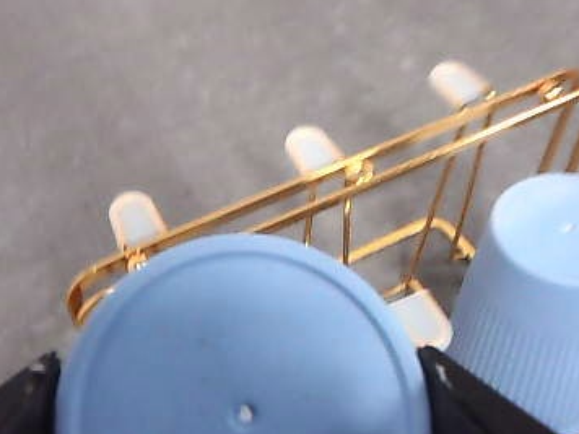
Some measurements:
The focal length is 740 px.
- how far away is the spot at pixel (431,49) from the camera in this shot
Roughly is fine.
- 0.58m.
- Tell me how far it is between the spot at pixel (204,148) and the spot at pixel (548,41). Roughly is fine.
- 0.28m.
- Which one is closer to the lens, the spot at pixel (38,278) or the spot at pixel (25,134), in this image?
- The spot at pixel (38,278).
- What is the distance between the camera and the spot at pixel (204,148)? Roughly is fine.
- 0.52m.
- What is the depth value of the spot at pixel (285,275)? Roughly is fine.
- 0.12m.
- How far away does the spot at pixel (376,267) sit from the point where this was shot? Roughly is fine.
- 0.46m.
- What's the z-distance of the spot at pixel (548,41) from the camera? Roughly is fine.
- 0.59m.
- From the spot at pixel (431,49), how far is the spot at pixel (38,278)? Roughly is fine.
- 0.34m.
